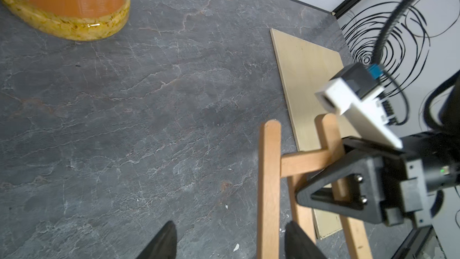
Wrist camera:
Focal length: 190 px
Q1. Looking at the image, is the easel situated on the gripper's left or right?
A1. That's right.

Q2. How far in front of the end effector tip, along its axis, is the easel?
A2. Approx. 3.4 inches.

